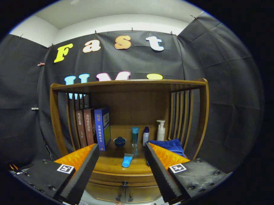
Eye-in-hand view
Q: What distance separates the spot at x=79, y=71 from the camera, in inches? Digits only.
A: 38.6
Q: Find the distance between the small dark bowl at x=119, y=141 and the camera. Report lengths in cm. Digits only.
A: 55.1
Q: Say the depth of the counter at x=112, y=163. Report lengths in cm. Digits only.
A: 35.9
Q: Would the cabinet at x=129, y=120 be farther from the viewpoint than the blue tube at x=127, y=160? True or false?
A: True.
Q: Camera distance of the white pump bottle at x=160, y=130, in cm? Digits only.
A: 56.3
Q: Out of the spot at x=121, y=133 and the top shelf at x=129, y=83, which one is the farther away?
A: spot at x=121, y=133
